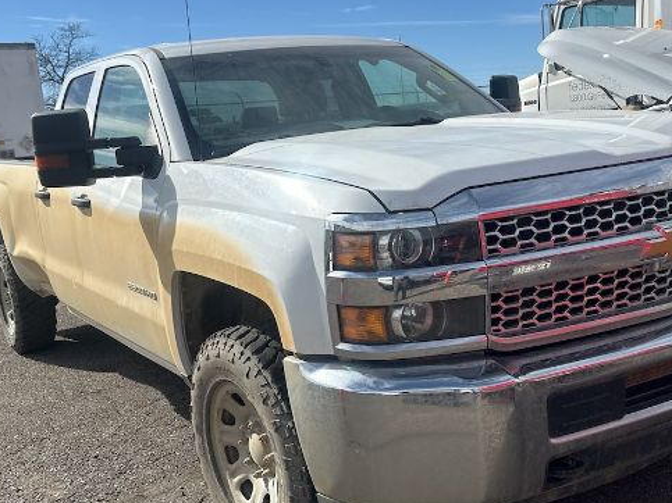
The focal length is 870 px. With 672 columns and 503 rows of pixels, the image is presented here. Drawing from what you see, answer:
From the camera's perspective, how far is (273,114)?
149 inches

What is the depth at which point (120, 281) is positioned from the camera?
398 cm

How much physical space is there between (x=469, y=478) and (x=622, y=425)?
0.50m

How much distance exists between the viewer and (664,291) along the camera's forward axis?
8.95 ft

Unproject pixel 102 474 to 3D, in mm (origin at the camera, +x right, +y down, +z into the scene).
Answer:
(-1079, 1030, 3996)

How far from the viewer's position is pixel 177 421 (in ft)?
15.1

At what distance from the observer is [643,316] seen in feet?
8.69

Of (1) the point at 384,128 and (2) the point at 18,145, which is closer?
(1) the point at 384,128

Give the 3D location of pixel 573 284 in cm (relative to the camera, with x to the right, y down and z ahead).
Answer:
(69, 10, 254)

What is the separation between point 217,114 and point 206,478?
4.93 feet

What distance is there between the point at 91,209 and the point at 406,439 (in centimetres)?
241

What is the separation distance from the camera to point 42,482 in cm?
397

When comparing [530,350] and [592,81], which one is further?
[592,81]

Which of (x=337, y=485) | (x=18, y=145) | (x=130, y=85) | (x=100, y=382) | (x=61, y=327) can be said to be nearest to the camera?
(x=337, y=485)

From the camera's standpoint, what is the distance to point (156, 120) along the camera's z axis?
3.75m

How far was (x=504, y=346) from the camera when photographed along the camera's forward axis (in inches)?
96.0

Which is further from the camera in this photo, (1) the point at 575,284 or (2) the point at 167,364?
(2) the point at 167,364

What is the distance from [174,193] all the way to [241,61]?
3.11ft

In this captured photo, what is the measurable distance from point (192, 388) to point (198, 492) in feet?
2.45

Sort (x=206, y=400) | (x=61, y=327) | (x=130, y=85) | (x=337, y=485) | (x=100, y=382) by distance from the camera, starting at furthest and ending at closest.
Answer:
(x=61, y=327) → (x=100, y=382) → (x=130, y=85) → (x=206, y=400) → (x=337, y=485)

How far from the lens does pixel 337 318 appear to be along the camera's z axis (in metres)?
2.43

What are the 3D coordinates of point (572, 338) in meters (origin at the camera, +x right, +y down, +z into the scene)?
(0.69, 0.25, 2.54)

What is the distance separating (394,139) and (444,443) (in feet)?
4.00
